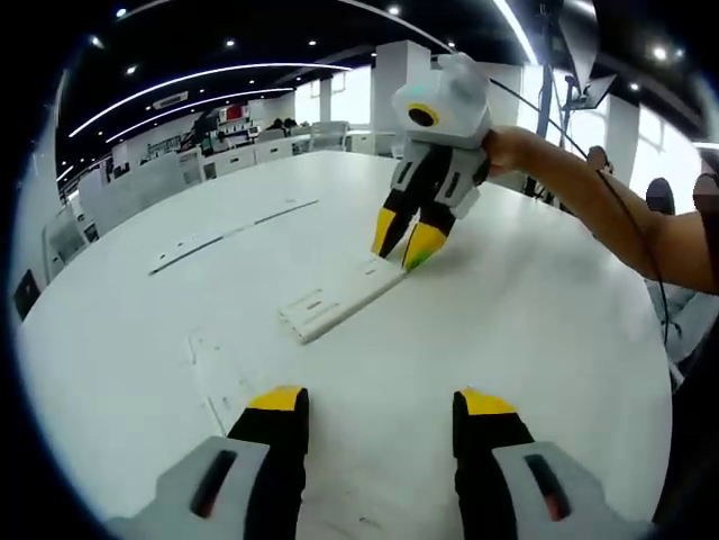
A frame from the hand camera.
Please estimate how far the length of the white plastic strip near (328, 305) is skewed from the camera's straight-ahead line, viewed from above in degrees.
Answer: 48°
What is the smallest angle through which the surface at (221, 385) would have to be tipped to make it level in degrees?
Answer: 0°
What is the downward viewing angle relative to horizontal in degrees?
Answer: 36°
